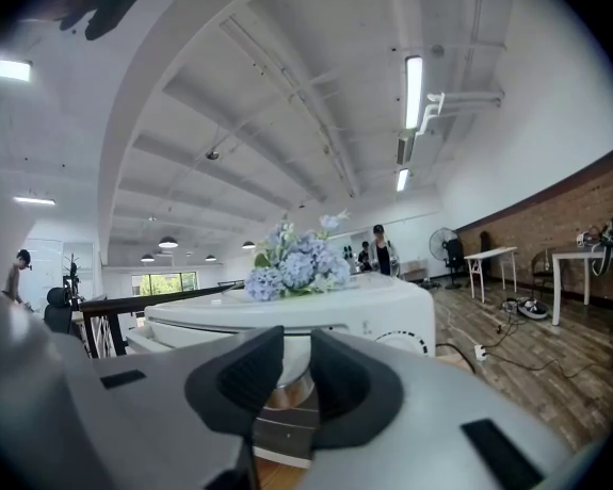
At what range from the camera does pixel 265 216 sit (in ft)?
21.184

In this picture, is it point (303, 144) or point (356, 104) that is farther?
point (303, 144)

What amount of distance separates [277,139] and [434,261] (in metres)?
5.467

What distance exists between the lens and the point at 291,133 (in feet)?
9.173

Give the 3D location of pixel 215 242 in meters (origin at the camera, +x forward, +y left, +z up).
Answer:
(6.364, 3.928, 0.129)

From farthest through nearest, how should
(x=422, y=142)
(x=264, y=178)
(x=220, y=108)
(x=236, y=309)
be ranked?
(x=264, y=178)
(x=422, y=142)
(x=220, y=108)
(x=236, y=309)

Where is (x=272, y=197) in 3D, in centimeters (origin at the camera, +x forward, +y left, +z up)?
(544.6, 119.3, 167.7)

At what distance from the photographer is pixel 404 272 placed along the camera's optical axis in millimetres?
4566

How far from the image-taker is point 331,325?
12.1cm

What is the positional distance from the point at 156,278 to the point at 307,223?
20.671ft

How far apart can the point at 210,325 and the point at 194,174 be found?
4.628m

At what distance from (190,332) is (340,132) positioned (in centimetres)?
366.6

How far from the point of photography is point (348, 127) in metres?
2.685

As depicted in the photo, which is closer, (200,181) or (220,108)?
(220,108)

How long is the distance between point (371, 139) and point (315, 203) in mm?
3226

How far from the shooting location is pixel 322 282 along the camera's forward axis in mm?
183

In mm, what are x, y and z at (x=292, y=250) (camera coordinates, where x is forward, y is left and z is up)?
(190, 17, -7)

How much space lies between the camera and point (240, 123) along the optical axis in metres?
2.305

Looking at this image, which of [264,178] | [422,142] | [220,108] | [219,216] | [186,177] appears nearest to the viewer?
[220,108]

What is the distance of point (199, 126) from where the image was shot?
7.081ft

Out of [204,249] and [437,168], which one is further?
[204,249]

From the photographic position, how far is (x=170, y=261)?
17.229 ft
